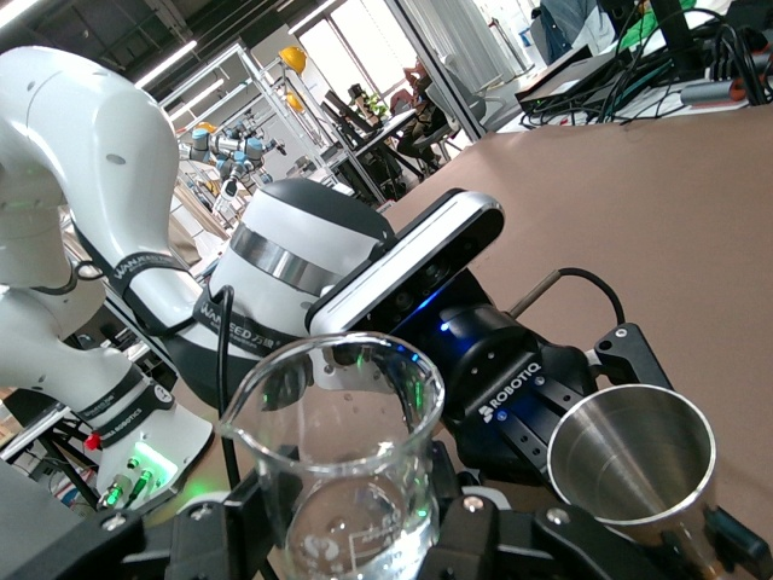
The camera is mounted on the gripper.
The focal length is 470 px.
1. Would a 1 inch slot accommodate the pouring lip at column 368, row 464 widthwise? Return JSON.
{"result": false}
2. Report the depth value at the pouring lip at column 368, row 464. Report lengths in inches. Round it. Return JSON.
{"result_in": 4}
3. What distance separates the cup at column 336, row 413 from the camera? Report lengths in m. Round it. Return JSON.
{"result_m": 0.15}
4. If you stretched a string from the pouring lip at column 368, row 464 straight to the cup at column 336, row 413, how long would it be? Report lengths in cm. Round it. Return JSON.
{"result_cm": 5}
